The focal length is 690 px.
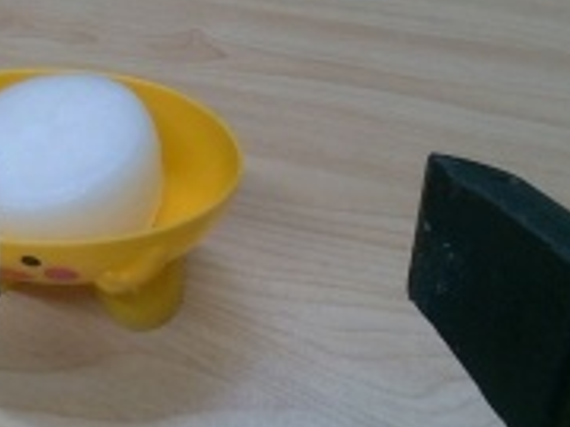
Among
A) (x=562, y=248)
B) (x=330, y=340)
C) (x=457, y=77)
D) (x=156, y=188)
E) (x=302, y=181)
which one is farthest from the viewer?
(x=457, y=77)

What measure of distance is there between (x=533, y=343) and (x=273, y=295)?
0.508 feet

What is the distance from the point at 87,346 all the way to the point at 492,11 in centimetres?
25.1

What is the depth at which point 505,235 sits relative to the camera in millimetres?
91

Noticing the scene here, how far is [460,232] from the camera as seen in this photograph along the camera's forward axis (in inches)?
3.95

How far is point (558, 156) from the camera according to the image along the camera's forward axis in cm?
28.7

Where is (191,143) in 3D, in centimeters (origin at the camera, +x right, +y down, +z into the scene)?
(-3.1, -2.3, 22.2)

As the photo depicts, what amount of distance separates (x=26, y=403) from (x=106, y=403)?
0.083 feet

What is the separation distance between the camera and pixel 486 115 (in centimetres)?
30.1

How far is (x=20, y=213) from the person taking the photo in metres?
0.183

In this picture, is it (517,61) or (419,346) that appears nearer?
(419,346)

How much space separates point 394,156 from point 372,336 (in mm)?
83

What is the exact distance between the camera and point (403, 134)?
11.51 inches

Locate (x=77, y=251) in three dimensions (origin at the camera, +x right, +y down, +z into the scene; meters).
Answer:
(-0.056, 0.010, 0.180)

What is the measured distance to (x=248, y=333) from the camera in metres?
0.228

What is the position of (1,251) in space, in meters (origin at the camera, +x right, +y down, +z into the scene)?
(-0.078, 0.011, 0.181)

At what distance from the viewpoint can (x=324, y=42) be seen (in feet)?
1.094

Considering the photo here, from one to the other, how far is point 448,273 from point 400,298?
13.9 cm

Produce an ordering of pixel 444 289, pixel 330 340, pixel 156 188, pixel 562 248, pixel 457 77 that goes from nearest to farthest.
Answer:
pixel 562 248 → pixel 444 289 → pixel 156 188 → pixel 330 340 → pixel 457 77

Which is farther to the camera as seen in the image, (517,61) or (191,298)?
(517,61)

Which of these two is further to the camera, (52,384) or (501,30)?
(501,30)

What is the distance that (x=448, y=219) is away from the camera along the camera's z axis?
0.337 ft

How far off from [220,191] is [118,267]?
0.124 feet
